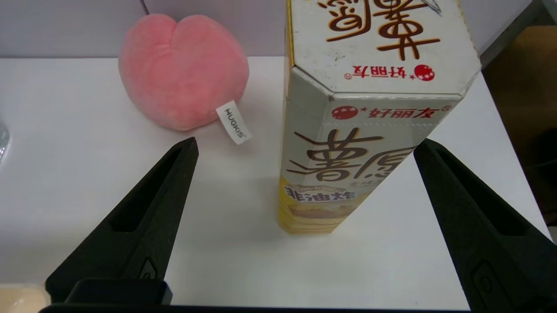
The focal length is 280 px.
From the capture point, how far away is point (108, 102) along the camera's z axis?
0.327m

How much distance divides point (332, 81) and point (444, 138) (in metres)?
0.298

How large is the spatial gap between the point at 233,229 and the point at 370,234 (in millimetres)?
133

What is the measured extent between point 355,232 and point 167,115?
210 mm

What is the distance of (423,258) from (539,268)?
8.96 inches

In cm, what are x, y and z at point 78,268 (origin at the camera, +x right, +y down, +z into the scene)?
(-4.5, 2.5, 6.3)

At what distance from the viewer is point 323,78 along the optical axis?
81 mm

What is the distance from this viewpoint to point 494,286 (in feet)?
0.232

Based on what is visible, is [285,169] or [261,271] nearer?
[285,169]

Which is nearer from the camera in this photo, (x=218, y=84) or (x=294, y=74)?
(x=294, y=74)

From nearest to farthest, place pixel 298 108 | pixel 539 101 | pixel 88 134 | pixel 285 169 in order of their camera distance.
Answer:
pixel 298 108
pixel 285 169
pixel 88 134
pixel 539 101

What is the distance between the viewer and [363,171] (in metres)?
0.131

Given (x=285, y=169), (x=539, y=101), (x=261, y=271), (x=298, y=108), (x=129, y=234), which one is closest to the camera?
(x=129, y=234)

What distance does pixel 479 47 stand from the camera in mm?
364

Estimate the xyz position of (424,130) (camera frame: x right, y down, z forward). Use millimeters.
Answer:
(50, -10, 98)

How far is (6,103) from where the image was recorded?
322 millimetres

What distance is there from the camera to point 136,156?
0.985 ft

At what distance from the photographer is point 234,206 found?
0.281m

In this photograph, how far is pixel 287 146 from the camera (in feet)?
0.388

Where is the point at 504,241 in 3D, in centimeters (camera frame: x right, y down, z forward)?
(5.6, 2.1, 7.0)

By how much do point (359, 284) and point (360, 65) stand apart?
0.746 ft

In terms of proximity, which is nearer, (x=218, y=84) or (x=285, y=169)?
(x=285, y=169)

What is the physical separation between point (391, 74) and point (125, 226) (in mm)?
88
